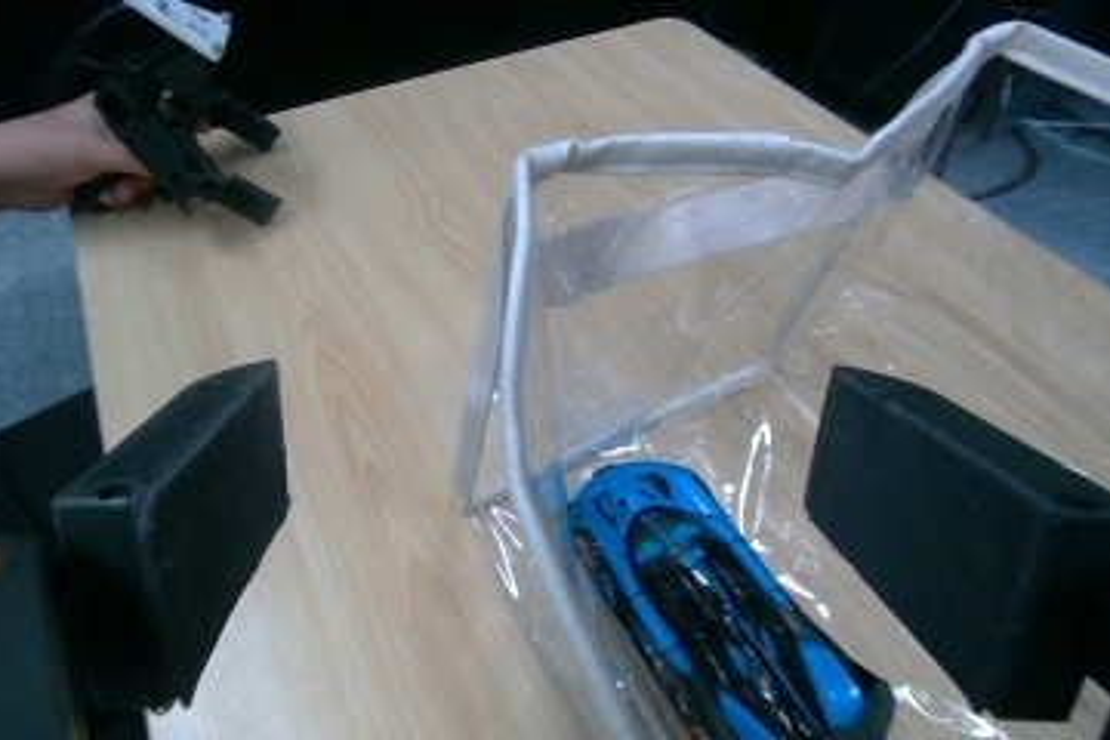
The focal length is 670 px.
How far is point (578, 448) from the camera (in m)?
0.359
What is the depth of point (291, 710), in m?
0.278
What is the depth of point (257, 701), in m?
0.281
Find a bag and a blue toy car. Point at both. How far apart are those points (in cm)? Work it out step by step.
Bag: pixel (605, 340), depth ≈ 40.7 cm
Blue toy car: pixel (760, 679), depth ≈ 25.6 cm
Gap in the image plane ≈ 14.1 cm
Depth gap = 40.7 − 25.6 = 15.1 cm
Straight-line distance = √(gap in the image plane² + depth gap²) = √(14.1² + 15.1²) = 20.7 cm
